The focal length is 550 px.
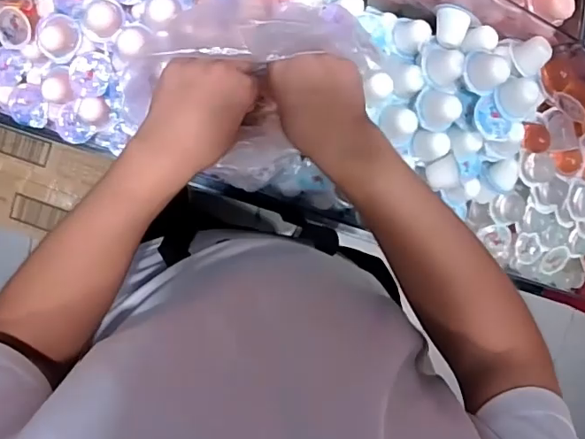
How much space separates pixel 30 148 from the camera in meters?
0.92

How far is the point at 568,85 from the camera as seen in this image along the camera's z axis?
1.780 feet

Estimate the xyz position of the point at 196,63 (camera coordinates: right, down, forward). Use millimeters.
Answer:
(-81, -135, 452)

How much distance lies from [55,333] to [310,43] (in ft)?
1.10

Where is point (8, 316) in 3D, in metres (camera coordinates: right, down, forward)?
(-0.224, 0.082, 0.389)

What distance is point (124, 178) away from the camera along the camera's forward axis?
43.0cm

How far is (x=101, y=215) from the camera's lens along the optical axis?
422mm

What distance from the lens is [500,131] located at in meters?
0.54

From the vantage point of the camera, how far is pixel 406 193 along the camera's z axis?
0.43m

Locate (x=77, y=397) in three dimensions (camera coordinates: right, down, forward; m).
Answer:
(-0.116, 0.102, 0.277)

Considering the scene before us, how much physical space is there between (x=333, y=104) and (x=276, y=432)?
0.908 ft

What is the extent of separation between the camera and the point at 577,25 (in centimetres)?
49.6

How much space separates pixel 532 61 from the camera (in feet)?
1.70

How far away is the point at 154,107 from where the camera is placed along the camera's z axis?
44.5 cm
